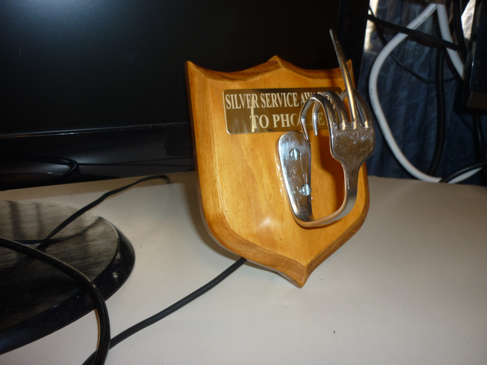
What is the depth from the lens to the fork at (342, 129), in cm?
25.3
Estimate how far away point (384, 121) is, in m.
0.407
